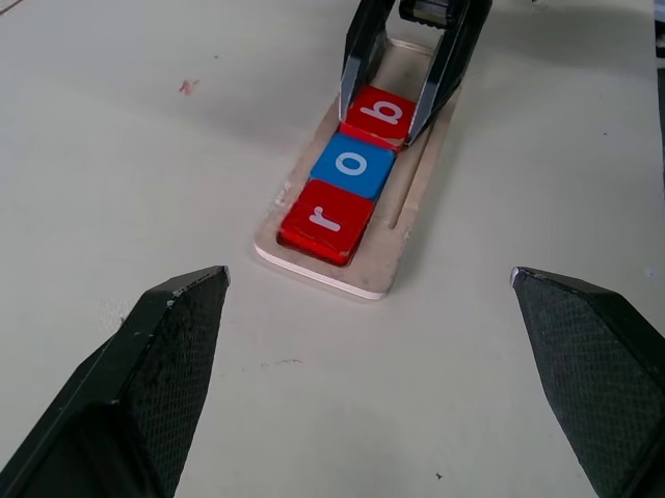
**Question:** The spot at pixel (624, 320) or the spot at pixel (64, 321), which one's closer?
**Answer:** the spot at pixel (624, 320)

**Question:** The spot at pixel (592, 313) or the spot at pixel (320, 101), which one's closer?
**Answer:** the spot at pixel (592, 313)

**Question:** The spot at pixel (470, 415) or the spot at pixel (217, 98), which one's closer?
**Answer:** the spot at pixel (470, 415)

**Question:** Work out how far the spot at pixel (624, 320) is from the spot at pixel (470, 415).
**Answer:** 3.5 inches

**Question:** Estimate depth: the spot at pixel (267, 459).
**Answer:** 5.1 inches

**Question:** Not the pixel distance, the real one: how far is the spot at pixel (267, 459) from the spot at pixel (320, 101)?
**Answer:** 6.4 inches

